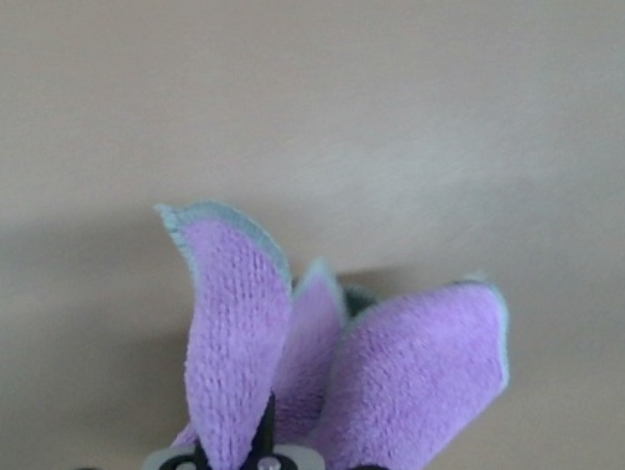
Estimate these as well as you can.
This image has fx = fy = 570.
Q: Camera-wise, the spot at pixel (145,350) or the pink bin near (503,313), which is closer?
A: I can't see the pink bin here.
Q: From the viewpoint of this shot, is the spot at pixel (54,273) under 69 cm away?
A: Yes.
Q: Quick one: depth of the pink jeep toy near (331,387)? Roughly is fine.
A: I don't see the pink jeep toy anywhere in the frame.
